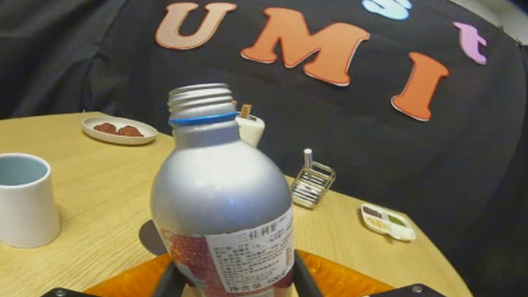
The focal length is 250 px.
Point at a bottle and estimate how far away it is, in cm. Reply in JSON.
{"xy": [222, 194], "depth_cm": 9.6}
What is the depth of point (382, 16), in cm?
57.4
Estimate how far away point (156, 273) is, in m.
0.117
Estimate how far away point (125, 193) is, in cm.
36.8
